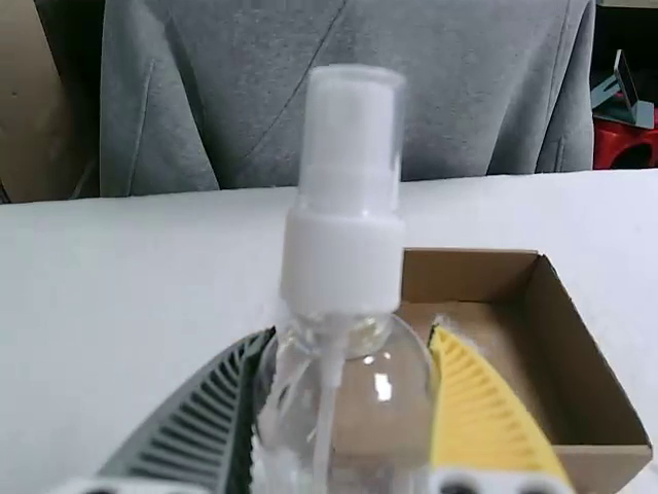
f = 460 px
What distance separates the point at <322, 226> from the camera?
Around 120 mm.
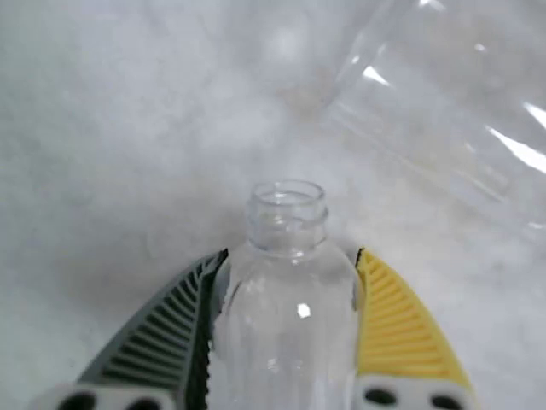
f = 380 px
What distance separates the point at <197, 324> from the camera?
Around 113 mm.
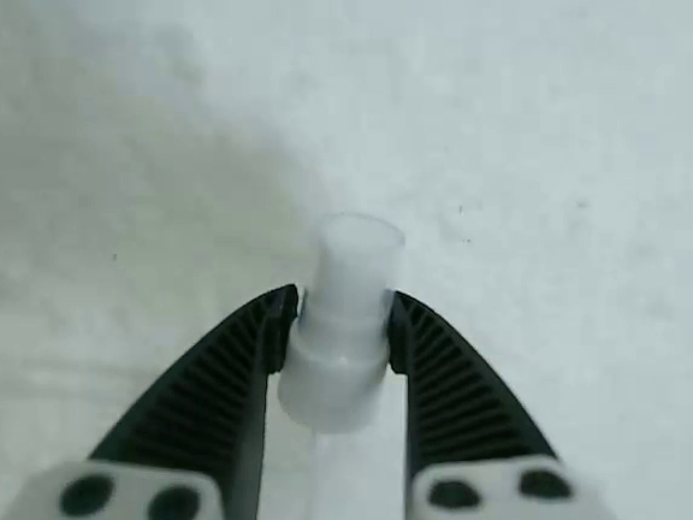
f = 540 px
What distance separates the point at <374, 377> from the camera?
Around 125 mm.
